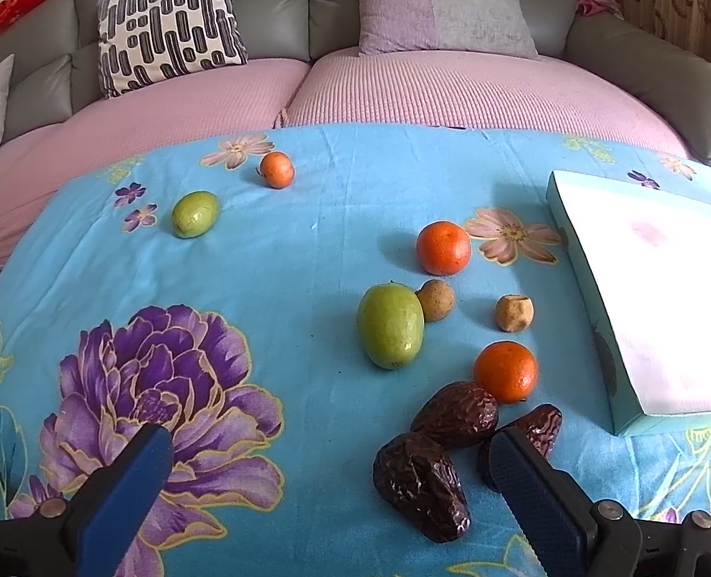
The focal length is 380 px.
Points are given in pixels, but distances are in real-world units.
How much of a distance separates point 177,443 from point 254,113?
1.757ft

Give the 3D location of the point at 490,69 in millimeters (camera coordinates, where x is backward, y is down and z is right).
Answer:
(-593, -408, 256)

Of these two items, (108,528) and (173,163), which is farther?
(173,163)

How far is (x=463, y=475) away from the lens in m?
0.171

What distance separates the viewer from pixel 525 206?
1.057 feet

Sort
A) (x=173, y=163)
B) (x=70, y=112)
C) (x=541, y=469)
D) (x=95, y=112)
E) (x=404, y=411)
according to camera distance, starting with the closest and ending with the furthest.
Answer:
(x=541, y=469), (x=404, y=411), (x=173, y=163), (x=95, y=112), (x=70, y=112)

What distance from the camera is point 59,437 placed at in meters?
0.183

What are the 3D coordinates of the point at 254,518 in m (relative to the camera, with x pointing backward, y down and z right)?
(-0.159, 0.113, -0.049)

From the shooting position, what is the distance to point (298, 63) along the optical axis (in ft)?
2.850

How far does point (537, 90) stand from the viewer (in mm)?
524

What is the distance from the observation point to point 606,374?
196 mm

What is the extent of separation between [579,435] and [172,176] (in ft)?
1.474

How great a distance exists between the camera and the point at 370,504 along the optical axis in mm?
164

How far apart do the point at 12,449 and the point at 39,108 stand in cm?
127.6

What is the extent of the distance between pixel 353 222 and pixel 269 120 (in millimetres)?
357

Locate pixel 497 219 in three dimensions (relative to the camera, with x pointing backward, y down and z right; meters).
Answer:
(-0.310, -0.060, 0.122)

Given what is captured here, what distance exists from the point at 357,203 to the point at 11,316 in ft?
1.143

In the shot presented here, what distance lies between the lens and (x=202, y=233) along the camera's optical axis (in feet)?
1.039

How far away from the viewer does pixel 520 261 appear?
274mm

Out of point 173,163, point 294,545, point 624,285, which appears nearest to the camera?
point 294,545

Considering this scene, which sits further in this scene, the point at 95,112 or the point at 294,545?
the point at 95,112

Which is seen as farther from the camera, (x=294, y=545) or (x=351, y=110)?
(x=351, y=110)

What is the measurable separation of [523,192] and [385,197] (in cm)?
13.5
